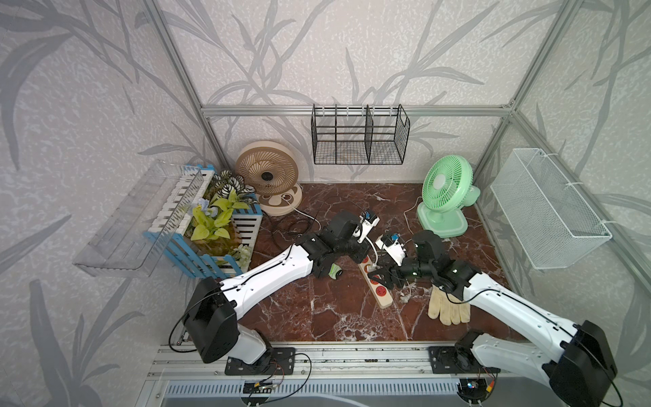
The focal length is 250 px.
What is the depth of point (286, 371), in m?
0.731
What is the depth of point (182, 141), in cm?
89.1
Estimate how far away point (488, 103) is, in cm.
96.5
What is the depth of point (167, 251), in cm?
77.9
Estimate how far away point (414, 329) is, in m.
0.811
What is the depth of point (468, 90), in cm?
93.1
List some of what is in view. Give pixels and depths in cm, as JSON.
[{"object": "green potted plant", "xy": [210, 218], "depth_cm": 81.4}, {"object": "blue white wooden crate", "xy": [204, 227], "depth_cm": 75.6}, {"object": "beige desk fan", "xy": [269, 169], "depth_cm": 93.8}]
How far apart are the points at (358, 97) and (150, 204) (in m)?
0.780
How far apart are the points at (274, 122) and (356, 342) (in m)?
0.865
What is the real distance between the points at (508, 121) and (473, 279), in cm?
74.8
